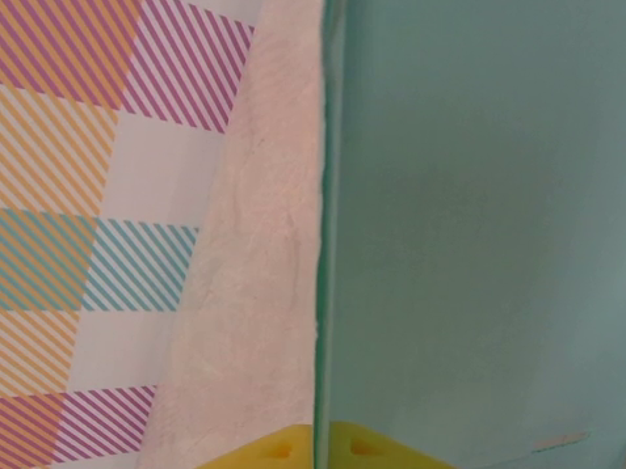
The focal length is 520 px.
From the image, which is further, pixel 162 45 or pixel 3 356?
pixel 3 356

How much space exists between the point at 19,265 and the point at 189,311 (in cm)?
13.6

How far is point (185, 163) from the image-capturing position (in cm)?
42.9

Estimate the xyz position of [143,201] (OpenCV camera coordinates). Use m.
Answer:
(-0.138, -0.027, 0.424)

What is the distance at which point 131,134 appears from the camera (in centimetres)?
39.7

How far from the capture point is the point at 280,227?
0.34m

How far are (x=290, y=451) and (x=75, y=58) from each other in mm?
354

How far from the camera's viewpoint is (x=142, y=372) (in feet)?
1.62

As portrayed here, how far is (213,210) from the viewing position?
423mm

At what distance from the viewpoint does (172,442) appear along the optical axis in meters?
0.45

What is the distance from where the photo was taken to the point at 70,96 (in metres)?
0.36

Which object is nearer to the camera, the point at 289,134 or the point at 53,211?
the point at 289,134

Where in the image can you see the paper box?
(520, 205)

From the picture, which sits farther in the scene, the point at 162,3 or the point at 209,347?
the point at 209,347

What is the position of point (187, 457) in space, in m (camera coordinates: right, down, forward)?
(-0.107, 0.190, 0.428)

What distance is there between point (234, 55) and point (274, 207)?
14.1 cm

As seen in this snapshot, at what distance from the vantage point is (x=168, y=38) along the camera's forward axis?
382 millimetres

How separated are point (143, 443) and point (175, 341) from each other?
13.0cm
